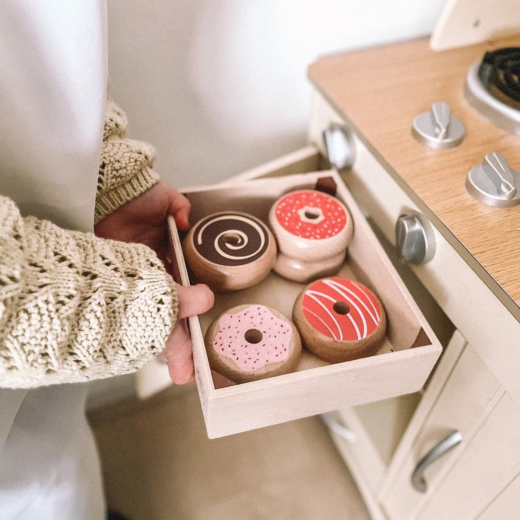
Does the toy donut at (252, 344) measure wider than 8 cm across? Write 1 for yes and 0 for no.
0
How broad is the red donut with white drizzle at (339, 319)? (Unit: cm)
6.5 cm
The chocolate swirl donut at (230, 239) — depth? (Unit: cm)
52.6 cm
